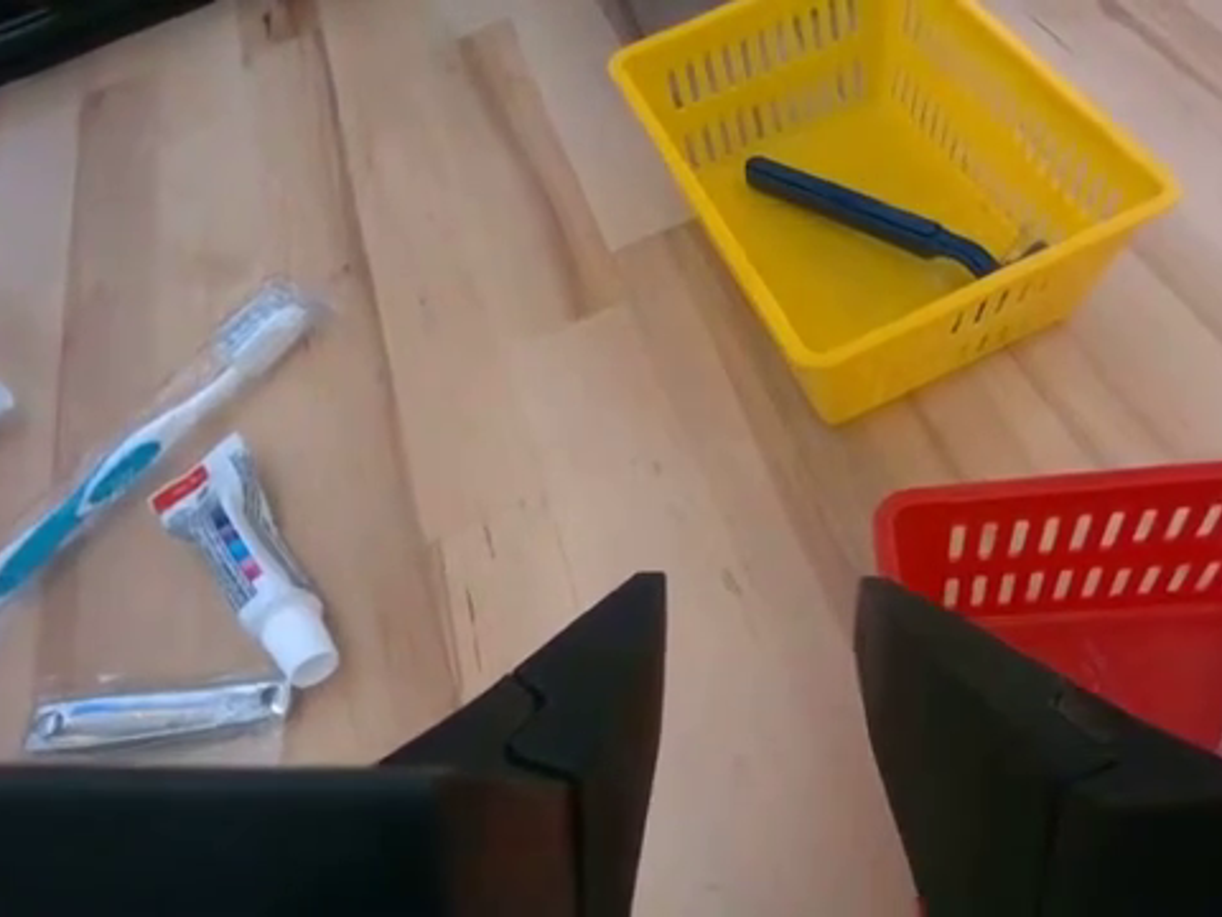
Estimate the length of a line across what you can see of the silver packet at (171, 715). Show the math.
True span ≈ 7.8 cm
Endpoints: (29, 730), (288, 703)
Span in the image = √((288 − 29)² + (730 − 703)²) = 260 px
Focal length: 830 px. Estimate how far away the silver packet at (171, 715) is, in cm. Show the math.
Depth = focal length × true span / span in the image = 830 × 7.8 / 260 = 24.9 cm
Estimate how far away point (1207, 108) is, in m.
0.300
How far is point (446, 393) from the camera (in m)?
0.297
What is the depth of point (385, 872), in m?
0.034
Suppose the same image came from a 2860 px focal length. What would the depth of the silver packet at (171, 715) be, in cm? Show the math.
Depth = focal length × true span / span in the image = 2860 × 7.8 / 260 = 85.8 cm
